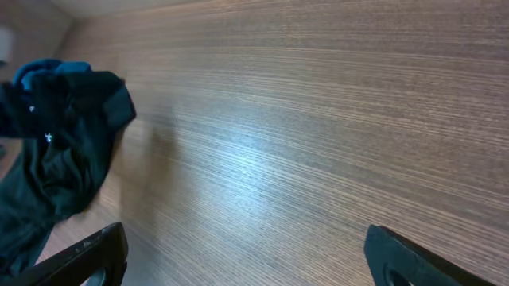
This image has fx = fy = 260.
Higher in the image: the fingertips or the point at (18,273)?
the fingertips
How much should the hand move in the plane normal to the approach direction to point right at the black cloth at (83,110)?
left 11.2 in, down 2.3 in
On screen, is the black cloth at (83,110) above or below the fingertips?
above
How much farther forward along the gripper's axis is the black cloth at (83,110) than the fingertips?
13.3 in
